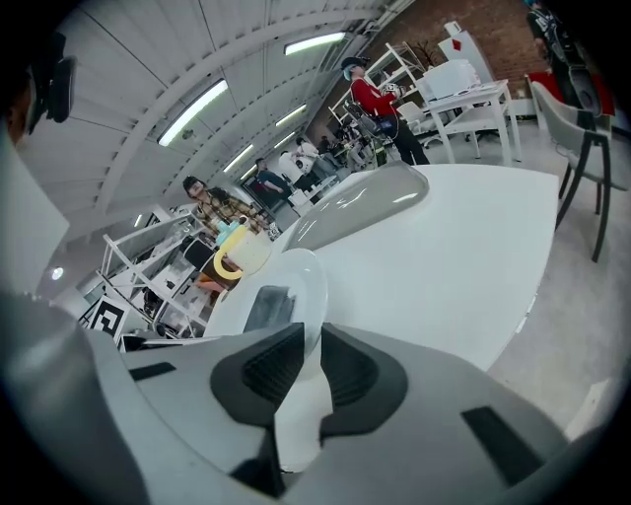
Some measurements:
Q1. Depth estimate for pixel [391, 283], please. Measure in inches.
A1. The depth is 6.0 inches.

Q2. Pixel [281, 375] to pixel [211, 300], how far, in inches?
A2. They're about 90.2 inches apart.

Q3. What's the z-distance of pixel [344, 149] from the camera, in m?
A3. Roughly 3.222 metres.

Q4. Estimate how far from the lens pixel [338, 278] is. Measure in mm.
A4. Roughly 212 millimetres from the viewpoint.

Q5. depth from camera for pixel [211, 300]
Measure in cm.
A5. Looks like 176.8 centimetres.

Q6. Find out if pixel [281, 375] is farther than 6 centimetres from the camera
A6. Yep

